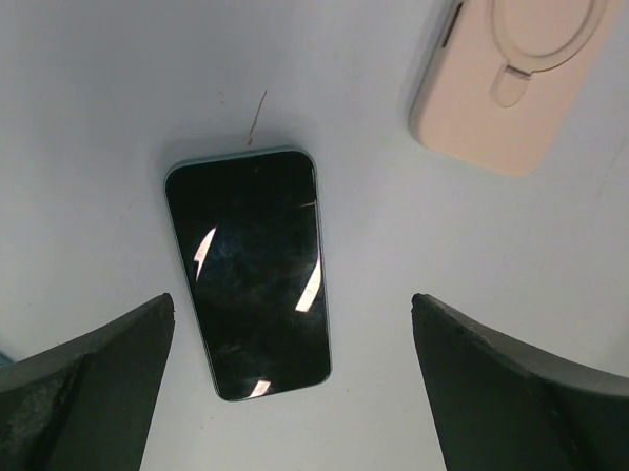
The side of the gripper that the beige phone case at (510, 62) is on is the right.
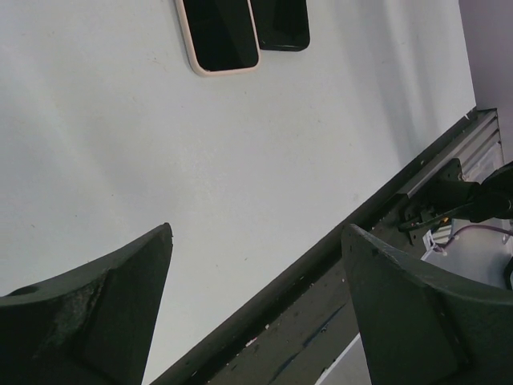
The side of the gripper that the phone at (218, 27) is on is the left.
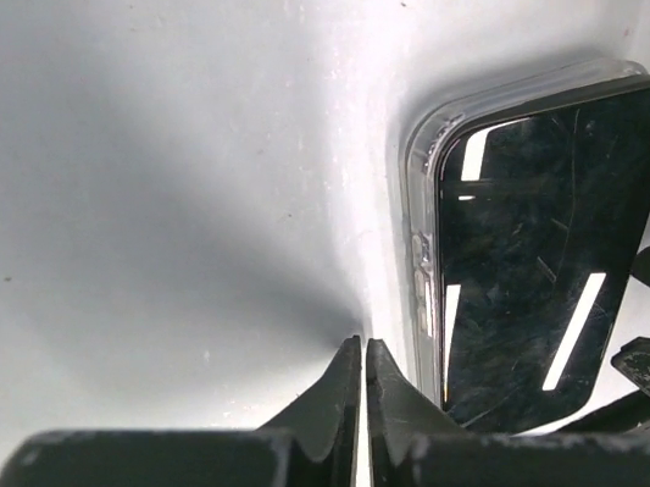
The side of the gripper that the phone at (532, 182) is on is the right.
